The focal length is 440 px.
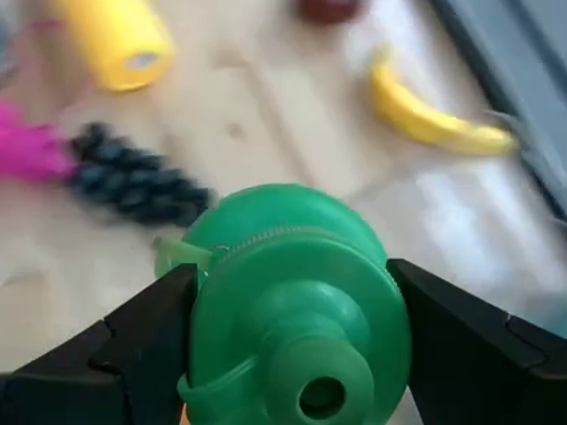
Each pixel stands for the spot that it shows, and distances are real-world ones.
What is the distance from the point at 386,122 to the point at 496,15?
21.3 cm

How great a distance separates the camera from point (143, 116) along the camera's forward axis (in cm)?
42.8

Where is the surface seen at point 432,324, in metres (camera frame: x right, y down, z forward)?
(0.028, 0.021, 0.084)

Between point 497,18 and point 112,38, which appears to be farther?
point 497,18

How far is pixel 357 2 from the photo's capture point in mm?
458

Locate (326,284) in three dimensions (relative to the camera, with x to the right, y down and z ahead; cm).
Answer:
(0.8, 1.4, 9.0)

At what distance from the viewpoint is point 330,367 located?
7.8 cm

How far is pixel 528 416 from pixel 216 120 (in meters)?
0.412

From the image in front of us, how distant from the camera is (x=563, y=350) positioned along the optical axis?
0.216 ft

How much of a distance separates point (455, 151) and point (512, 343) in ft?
1.475

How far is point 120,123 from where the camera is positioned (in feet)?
1.384

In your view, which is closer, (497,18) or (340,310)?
(340,310)

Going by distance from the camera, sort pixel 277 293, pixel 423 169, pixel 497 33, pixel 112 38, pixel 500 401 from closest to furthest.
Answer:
pixel 500 401 → pixel 277 293 → pixel 112 38 → pixel 423 169 → pixel 497 33

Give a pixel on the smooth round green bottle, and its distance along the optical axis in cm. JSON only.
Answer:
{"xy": [296, 331], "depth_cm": 8.0}

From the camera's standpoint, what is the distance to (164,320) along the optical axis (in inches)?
2.94

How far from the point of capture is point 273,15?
484mm

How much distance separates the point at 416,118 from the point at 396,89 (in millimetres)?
35

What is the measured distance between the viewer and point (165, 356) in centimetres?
7.6
